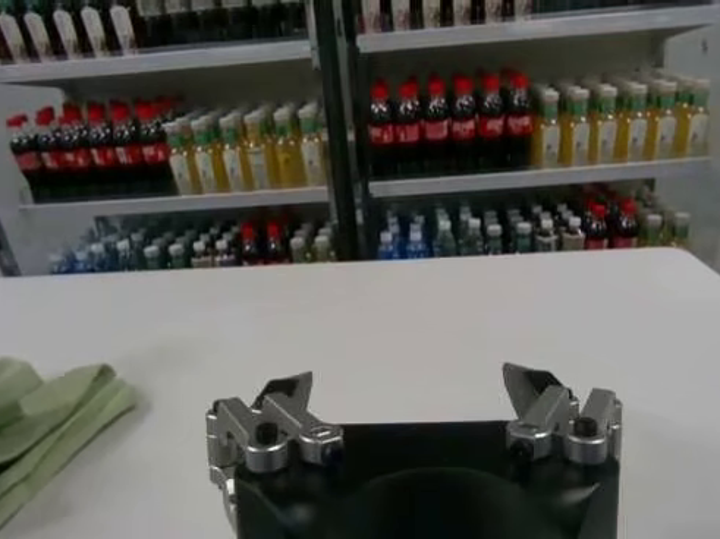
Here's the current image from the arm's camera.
Given 4 m, is point column 24, row 199 nearer the camera than that? Answer in JSON.
Answer: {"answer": true}
Roughly how much farther back than point column 711, row 283 is point column 9, row 216, in metres? Answer in JSON.
Answer: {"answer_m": 1.04}
Point column 236, row 112 is less than 1 m from camera, true? Answer in JSON.
Answer: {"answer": false}
What distance is point column 628, row 185 from the camera at, in metres? Answer in JSON.
Answer: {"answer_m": 1.47}
Give the depth of point column 635, row 410 relative to the camera. In metres, please. Answer in JSON.
Answer: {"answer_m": 0.32}
What is the distance between the camera and point column 273, row 276, in metres? Answer in JSON.
Answer: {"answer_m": 0.62}
Estimate the distance that separates point column 635, row 410 and point column 24, row 199. In metres, please. Answer in JSON.
Answer: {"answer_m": 1.70}
